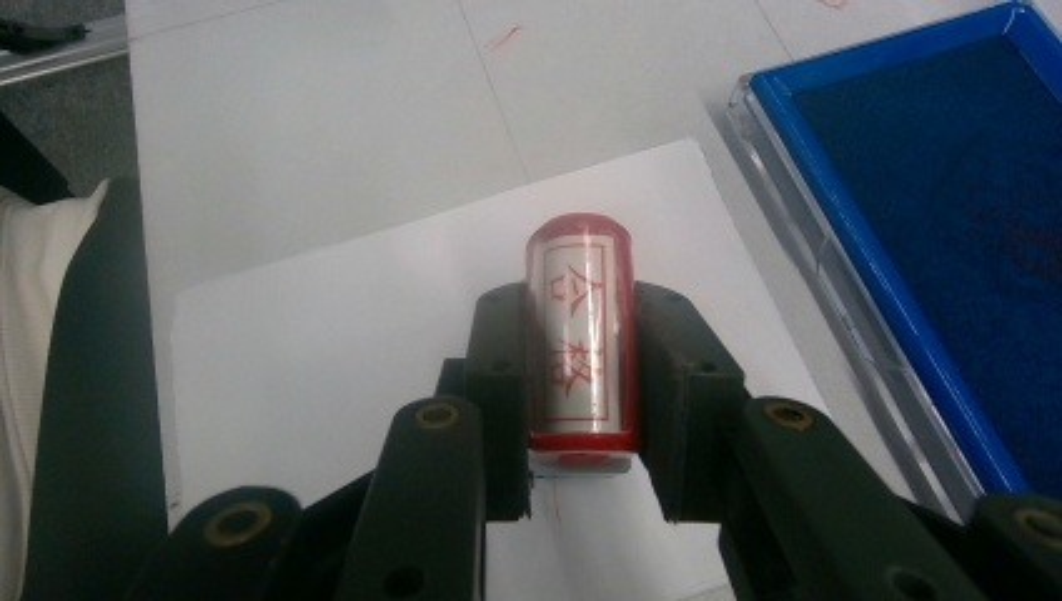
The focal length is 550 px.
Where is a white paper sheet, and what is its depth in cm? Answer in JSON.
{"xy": [314, 339], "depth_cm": 13.6}
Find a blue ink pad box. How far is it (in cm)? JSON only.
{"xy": [900, 131], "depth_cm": 14.0}
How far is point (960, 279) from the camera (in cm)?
12.6
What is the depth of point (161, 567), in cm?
5.2
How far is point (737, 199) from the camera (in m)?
0.151
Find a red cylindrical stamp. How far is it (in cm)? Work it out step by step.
Location: (579, 271)
Opposite edges: (578, 213), (586, 469)
Span in pixels = √((586 − 578)² + (469 − 213)²) = 256 px
Physical span ≈ 4.5 cm
Distance from the camera = focal length × physical span ÷ span in pixels = 550 × 4.5 ÷ 256 = 9.7 cm
